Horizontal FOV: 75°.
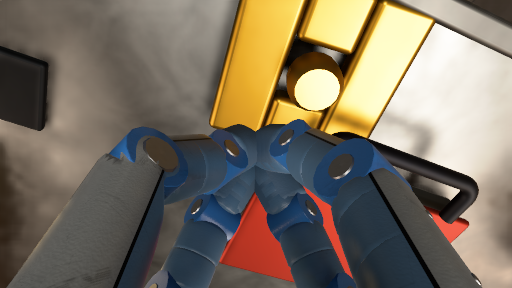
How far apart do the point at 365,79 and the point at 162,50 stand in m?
0.14

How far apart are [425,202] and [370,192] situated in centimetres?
24.7

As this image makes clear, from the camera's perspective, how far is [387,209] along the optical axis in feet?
0.21

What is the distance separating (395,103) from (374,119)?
0.090ft

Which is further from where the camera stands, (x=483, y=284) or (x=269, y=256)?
(x=483, y=284)

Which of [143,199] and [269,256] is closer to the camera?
[143,199]

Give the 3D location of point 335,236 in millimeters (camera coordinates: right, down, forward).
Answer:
(68, 79, 287)

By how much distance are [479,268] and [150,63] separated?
390 millimetres

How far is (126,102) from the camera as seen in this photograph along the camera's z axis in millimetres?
258

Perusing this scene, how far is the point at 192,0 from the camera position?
217 mm

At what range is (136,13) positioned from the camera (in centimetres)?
22.2

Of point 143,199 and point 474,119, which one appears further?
point 474,119

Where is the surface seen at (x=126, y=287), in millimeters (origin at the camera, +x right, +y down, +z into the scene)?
(-21, 23, 54)

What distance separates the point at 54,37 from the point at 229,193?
0.19 meters

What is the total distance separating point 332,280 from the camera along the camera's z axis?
0.11 meters

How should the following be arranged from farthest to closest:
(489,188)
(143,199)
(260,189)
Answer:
(489,188) > (260,189) > (143,199)

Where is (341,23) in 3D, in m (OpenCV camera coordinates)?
(0.052, -0.074, 0.206)

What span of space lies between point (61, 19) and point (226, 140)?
0.606 ft

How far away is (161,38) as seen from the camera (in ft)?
0.76

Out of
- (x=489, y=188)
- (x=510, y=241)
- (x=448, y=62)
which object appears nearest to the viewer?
(x=448, y=62)

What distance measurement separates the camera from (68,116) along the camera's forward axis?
0.27m

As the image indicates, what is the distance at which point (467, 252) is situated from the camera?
349mm

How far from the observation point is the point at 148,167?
0.07 m
